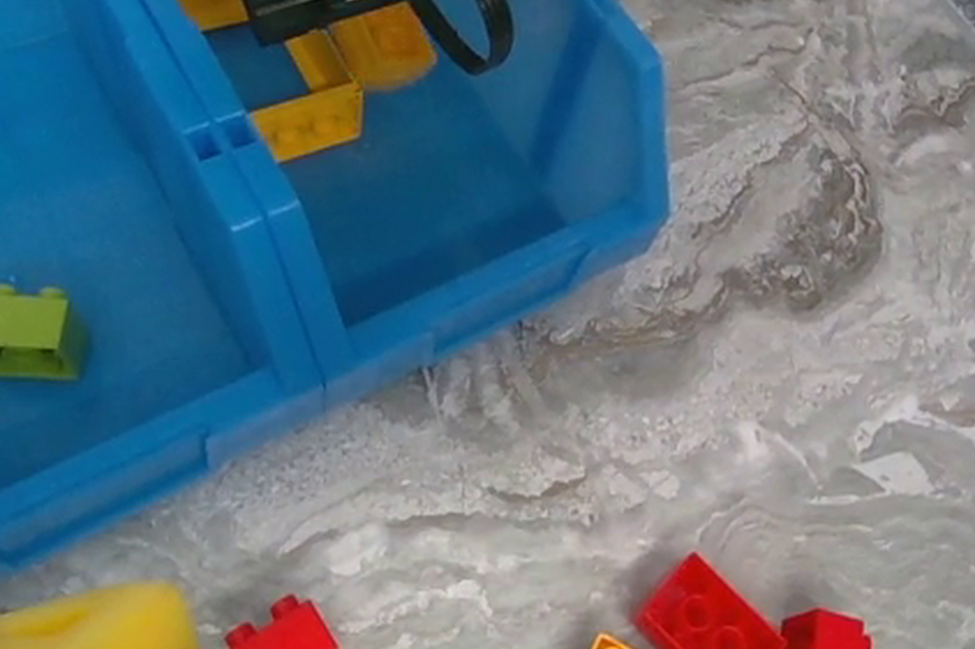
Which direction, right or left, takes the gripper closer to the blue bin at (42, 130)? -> left
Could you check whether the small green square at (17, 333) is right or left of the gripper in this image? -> left
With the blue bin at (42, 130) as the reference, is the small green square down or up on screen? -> down
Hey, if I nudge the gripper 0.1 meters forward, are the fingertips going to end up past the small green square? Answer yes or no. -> no
